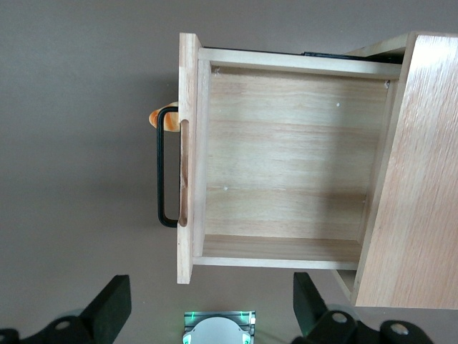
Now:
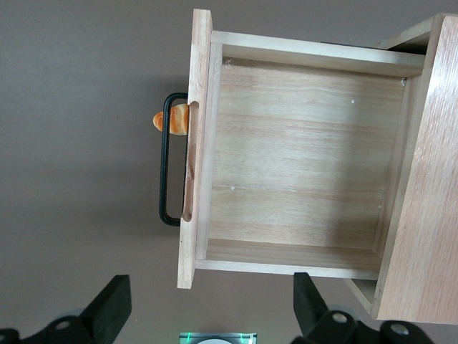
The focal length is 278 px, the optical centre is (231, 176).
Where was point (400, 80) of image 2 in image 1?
[383, 83]
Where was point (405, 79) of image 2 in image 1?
[388, 81]
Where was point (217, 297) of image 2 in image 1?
[217, 280]
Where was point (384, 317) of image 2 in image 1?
[362, 304]
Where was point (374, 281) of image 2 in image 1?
[355, 271]
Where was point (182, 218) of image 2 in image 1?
[179, 224]
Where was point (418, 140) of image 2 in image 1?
[392, 150]
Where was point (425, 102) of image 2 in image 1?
[399, 116]
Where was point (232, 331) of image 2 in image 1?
[233, 309]
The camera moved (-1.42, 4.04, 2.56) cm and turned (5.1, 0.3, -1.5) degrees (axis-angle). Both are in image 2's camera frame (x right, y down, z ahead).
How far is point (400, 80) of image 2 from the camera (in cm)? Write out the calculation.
Same point in image 1: (383, 83)
Lens distortion: small
With the camera's turn undone = (383, 83) rotated by (-5.1, -0.3, 1.5) degrees = (379, 114)
Disparity in y = 114 - 80 = 34 px
Pixels from centre = 114 - 176 = -62 px
Depth = (focal length × move down - pixels from centre × move ahead) / disparity = (278 × 4.04 - (-62) × 2.56) / 34 = (1123.12 - (-158.72)) / 34 = 1281.84 / 34 = 37.7 cm
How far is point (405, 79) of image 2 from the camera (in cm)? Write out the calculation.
Same point in image 1: (388, 81)
Lens distortion: small
With the camera's turn undone = (388, 81) rotated by (-5.1, -0.3, 1.5) degrees = (384, 112)
Disparity in y = 112 - 79 = 33 px
Pixels from centre = 112 - 176 = -64 px
Depth = (focal length × move down - pixels from centre × move ahead) / disparity = (278 × 4.04 - (-64) × 2.56) / 33 = (1123.12 - (-163.84)) / 33 = 1286.96 / 33 = 39.0 cm
